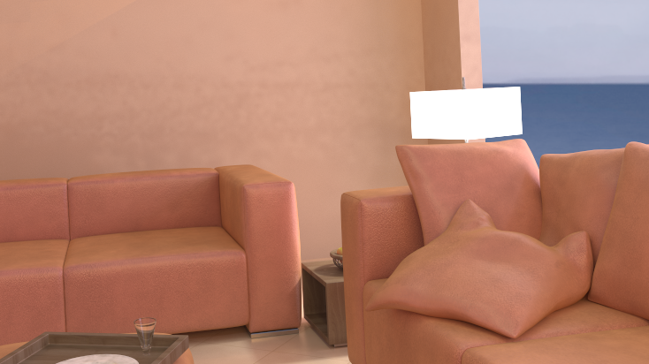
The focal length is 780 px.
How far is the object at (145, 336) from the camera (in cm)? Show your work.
Edge pixels: (145, 317), (145, 351)
True span ≈ 9.1 cm
Span in the image = 351 - 317 = 34 px
Depth = focal length × true span / span in the image = 780 × 9.1 / 34 = 208.8 cm
